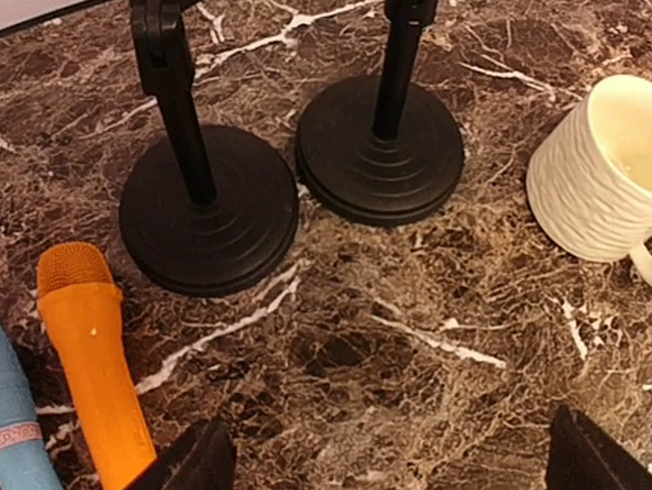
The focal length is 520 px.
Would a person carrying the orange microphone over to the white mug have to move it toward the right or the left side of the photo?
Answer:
Right.
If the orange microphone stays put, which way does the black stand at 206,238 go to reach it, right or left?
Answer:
Left.
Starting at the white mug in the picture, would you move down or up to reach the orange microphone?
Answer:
Down.
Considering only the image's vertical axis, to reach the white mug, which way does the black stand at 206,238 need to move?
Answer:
Up.
